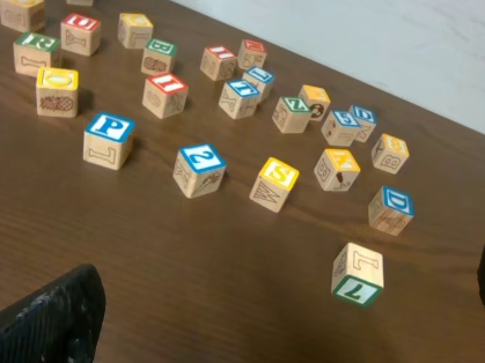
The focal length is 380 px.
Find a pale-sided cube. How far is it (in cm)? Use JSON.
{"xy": [200, 164], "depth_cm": 29.6}
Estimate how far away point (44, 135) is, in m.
0.30
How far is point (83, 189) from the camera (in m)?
0.28
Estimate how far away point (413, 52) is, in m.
0.57
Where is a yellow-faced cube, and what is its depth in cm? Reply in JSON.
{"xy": [278, 176], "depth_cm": 31.9}
